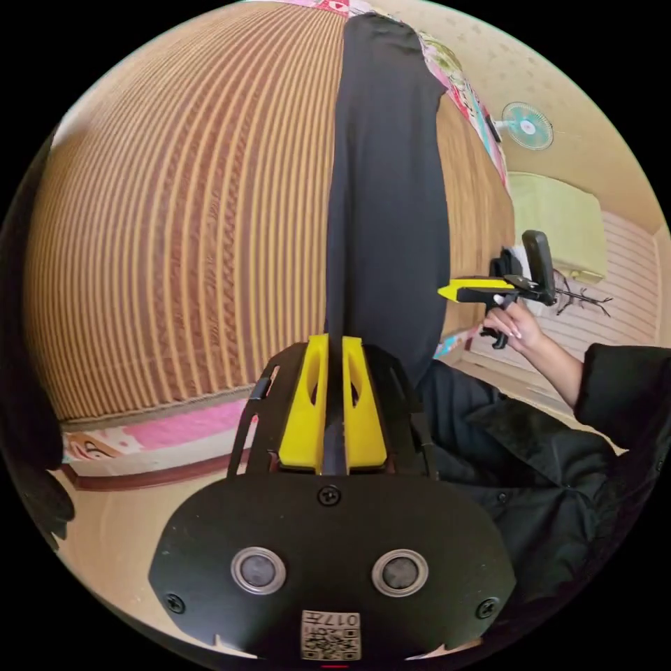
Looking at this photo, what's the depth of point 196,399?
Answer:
0.157 m
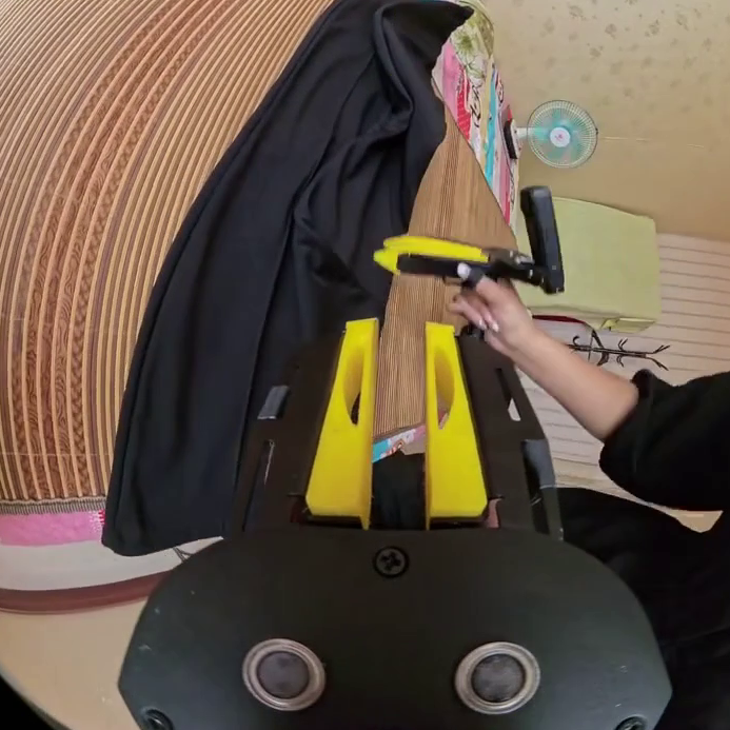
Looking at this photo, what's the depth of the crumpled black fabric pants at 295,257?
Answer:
0.311 m
